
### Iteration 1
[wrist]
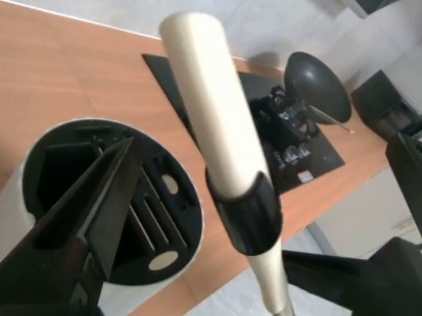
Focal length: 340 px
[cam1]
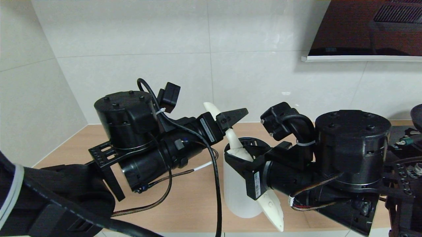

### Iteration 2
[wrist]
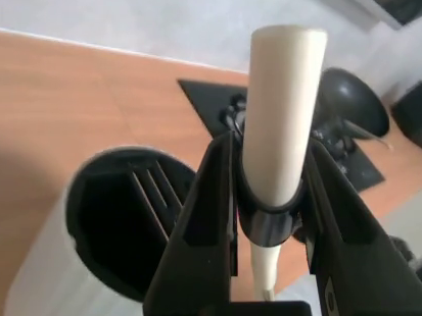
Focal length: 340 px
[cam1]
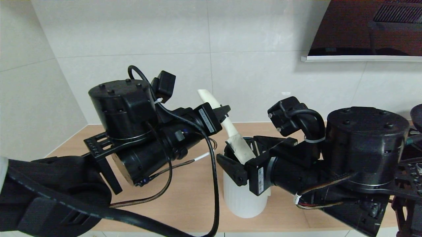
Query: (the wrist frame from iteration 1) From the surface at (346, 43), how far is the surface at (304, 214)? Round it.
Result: Approx. 87 cm
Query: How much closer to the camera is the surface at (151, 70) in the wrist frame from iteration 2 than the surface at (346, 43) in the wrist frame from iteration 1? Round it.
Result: 58 cm
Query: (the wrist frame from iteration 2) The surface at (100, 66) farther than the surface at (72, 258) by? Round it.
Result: Approx. 43 cm
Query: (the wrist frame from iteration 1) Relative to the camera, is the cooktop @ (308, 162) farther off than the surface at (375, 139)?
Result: No
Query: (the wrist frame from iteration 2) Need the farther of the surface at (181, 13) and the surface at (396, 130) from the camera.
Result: The surface at (396, 130)
